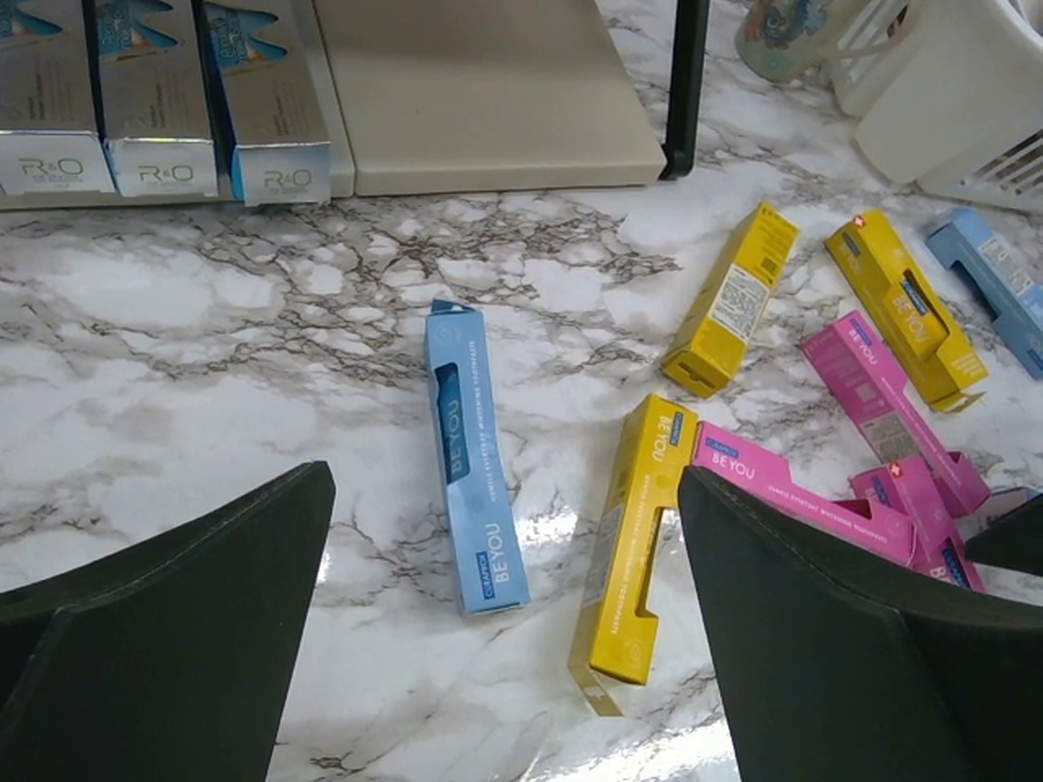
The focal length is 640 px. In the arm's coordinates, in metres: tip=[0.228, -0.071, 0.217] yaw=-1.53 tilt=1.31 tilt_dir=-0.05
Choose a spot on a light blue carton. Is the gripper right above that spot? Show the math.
Light blue carton: at (491, 569)
Where the gripper would land: (388, 592)
Error right in the picture: about 0.043 m
Error up in the picture: about 0.007 m
Picture right, in the arm's axes = (cos(yaw), sin(yaw)) = (cos(-1.53), sin(-1.53)) = (0.041, -0.999)
Picture up, in the arm's axes = (-sin(yaw), cos(yaw)) = (0.999, 0.041)
Move = error right * picture right + error up * picture up = 0.043 * (0.041, -0.999) + 0.007 * (0.999, 0.041) = (0.009, -0.043) m
Goal = tip + move = (0.228, -0.071) + (0.009, -0.043) = (0.237, -0.114) m
Distance to move = sqrt(0.009^2 + (-0.043)^2) = 0.044 m
Lined up (within 0.02 m)? 0.044 >= 0.02, so no
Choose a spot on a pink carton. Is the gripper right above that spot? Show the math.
Pink carton: at (849, 354)
Where the gripper would land: (388, 592)
Error right in the picture: about 0.306 m
Error up in the picture: about 0.171 m
Picture right, in the arm's axes = (cos(yaw), sin(yaw)) = (cos(-1.53), sin(-1.53)) = (0.041, -0.999)
Picture up, in the arm's axes = (-sin(yaw), cos(yaw)) = (0.999, 0.041)
Move = error right * picture right + error up * picture up = 0.306 * (0.041, -0.999) + 0.171 * (0.999, 0.041) = (0.183, -0.299) m
Goal = tip + move = (0.228, -0.071) + (0.183, -0.299) = (0.411, -0.370) m
Distance to move = sqrt(0.183^2 + (-0.299)^2) = 0.351 m
Lined up (within 0.02 m)? 0.351 >= 0.02, so no
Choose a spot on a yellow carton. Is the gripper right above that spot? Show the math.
Yellow carton: at (704, 357)
Where the gripper would land: (388, 592)
Error right in the picture: about 0.183 m
Error up in the picture: about 0.148 m
Picture right, in the arm's axes = (cos(yaw), sin(yaw)) = (cos(-1.53), sin(-1.53)) = (0.041, -0.999)
Picture up, in the arm's axes = (-sin(yaw), cos(yaw)) = (0.999, 0.041)
Move = error right * picture right + error up * picture up = 0.183 * (0.041, -0.999) + 0.148 * (0.999, 0.041) = (0.155, -0.177) m
Goal = tip + move = (0.228, -0.071) + (0.155, -0.177) = (0.383, -0.248) m
Distance to move = sqrt(0.155^2 + (-0.177)^2) = 0.235 m
Lined up (within 0.02 m)? 0.235 >= 0.02, so no
